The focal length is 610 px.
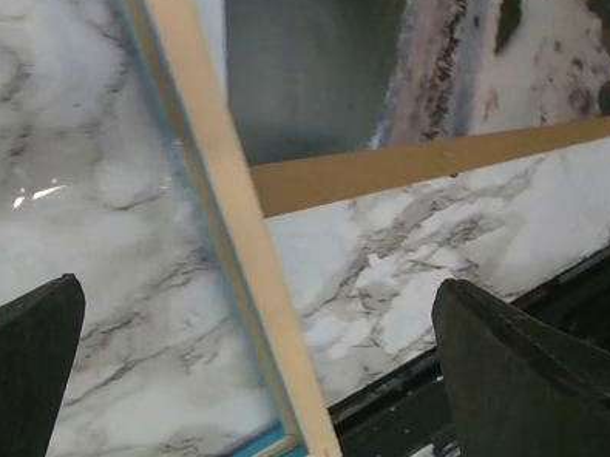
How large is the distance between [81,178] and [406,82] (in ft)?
0.47

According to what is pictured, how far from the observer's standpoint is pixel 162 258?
0.25m

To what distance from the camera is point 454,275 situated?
33.2 centimetres

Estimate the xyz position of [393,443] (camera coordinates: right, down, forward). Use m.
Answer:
(0.052, 0.127, 0.359)

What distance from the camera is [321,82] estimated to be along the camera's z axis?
0.817 feet

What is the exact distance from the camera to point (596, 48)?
0.32 metres

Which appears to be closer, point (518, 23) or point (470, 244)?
point (518, 23)

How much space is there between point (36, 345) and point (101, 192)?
0.11 m

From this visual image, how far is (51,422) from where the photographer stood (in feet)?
0.42

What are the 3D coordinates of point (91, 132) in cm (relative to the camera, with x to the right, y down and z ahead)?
(-7.7, -3.5, 21.5)

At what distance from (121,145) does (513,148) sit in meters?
0.20

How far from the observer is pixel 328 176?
0.27m

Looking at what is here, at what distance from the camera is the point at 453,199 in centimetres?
31.2

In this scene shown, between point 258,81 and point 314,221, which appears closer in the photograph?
point 258,81

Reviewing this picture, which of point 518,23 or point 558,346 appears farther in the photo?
point 518,23

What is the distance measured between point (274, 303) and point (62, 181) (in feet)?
0.32

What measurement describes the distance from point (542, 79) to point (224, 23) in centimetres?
17.2

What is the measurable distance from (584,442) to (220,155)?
0.535ft

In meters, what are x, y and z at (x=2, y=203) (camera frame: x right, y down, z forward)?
(-0.107, -0.009, 0.209)

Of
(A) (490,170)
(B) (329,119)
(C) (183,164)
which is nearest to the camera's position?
(C) (183,164)

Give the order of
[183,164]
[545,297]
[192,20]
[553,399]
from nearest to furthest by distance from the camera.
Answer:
1. [553,399]
2. [192,20]
3. [183,164]
4. [545,297]

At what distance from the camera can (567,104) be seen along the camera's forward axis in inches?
12.65

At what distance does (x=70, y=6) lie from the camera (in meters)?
0.20
